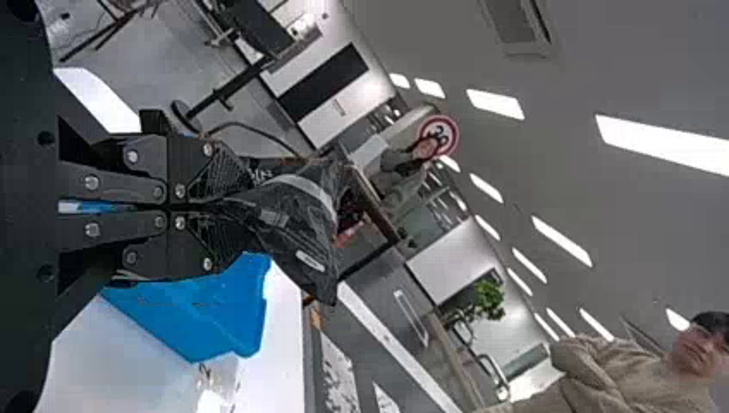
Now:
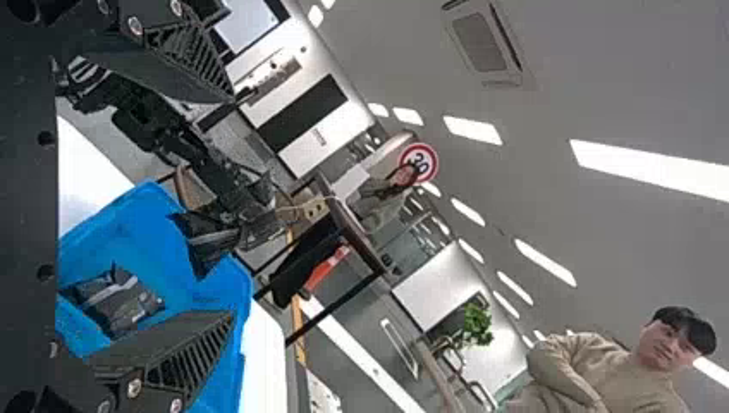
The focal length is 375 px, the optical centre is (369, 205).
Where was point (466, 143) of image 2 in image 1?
[489, 118]
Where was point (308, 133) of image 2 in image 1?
[328, 103]
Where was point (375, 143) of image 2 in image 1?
[395, 115]
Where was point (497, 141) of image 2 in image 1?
[519, 116]
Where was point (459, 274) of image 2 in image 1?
[474, 250]
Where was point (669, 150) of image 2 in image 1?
[701, 129]
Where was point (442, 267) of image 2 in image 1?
[457, 242]
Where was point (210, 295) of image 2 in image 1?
hidden
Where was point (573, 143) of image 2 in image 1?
[599, 119]
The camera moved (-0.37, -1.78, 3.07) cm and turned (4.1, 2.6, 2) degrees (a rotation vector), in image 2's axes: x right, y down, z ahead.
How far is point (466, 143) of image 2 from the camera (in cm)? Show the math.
Same point in image 1: (489, 118)
Lens distortion: small
Corrected for the turn = (489, 118) rotated by (-4.1, -2.6, -2) degrees = (466, 143)
Disparity in x = 466 − 466 = 0 px, too small to triangulate
Estimated depth ≈ 452.0 cm
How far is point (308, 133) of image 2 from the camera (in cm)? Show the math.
Same point in image 1: (328, 103)
Lens distortion: small
Corrected for the turn = (328, 103) rotated by (-4.1, -2.6, -2) degrees = (308, 133)
Disparity in x = 308 − 308 = 0 px, too small to triangulate
Estimated depth ≈ 681.1 cm
